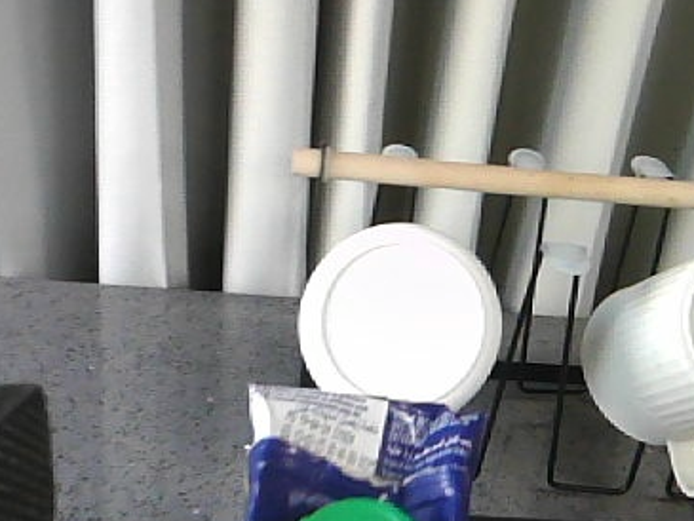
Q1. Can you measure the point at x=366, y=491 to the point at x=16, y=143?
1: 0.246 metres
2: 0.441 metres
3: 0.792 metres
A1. 2

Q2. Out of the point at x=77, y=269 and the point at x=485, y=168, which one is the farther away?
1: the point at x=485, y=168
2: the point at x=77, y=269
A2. 2

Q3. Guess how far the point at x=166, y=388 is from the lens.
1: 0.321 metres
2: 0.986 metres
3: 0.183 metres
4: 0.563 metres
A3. 4

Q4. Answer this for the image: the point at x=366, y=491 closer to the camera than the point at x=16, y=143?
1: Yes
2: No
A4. 1

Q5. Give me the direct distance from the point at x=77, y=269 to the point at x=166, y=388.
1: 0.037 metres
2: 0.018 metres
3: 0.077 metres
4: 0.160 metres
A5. 4

